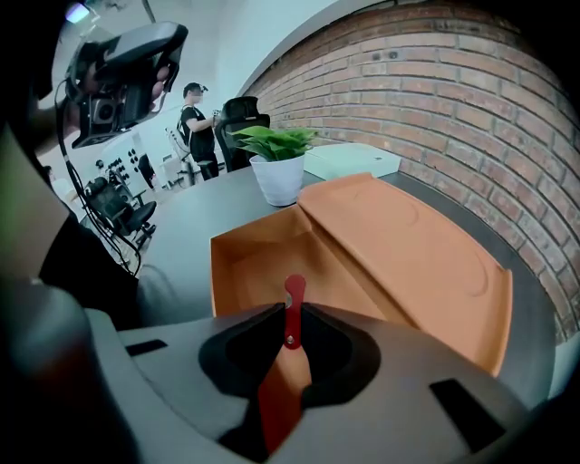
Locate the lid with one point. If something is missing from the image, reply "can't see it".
(409,264)
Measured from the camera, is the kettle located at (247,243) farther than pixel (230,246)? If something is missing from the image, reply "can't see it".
can't see it
